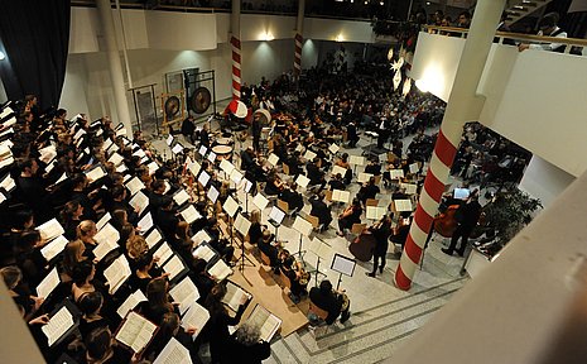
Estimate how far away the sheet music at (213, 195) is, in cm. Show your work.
Edges: (215, 188), (209, 200)
Physical span ≈ 28.7 cm
Span in pixels = √((215 − 209)² + (200 − 188)²) = 13 px
Focal length ≈ 340 px
Distance = focal length × physical span / span in pixels = 340 × 28.7 / 13 = 750.6 cm
